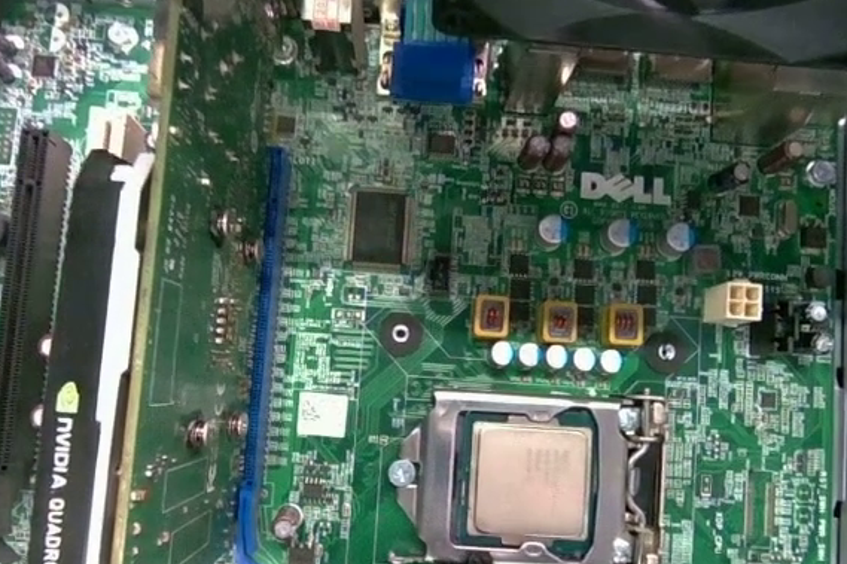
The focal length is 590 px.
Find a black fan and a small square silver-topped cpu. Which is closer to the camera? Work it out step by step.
Black fan: pixel (844, 26), depth ≈ 11.0 cm
Small square silver-topped cpu: pixel (530, 476), depth ≈ 15.8 cm
Compare the depths: 11.0 < 15.8
Closer: black fan
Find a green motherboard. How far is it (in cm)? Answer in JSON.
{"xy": [422, 256], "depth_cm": 16.5}
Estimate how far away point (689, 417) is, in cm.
16.6
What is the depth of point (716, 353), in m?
0.167
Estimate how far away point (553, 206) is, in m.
0.168
